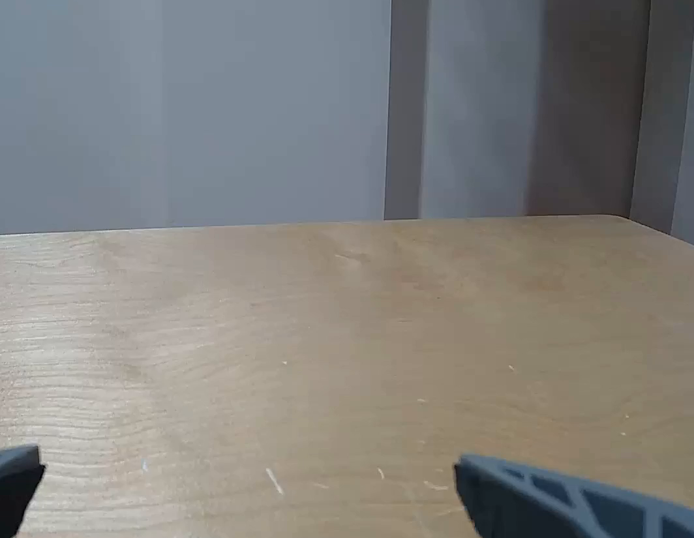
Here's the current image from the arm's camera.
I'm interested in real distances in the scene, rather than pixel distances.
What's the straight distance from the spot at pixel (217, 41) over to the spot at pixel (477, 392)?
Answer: Roughly 1.20 m.
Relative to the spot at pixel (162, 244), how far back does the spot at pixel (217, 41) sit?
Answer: Depth difference is 0.78 m.
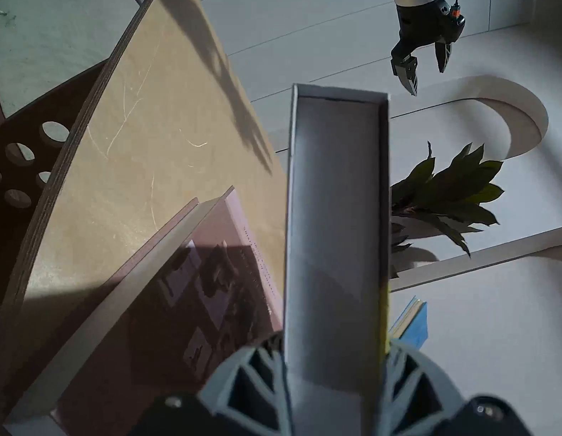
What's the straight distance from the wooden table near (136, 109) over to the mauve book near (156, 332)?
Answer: Roughly 0.20 m.
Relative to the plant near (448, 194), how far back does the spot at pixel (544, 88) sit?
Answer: Depth difference is 0.51 m.
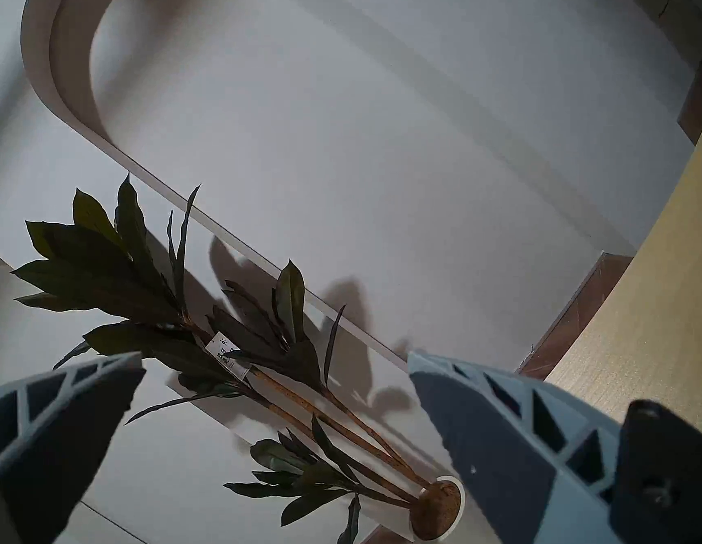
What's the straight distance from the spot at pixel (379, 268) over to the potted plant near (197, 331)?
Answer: Roughly 0.69 m.
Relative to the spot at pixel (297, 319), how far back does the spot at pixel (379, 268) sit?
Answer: Depth difference is 0.33 m.
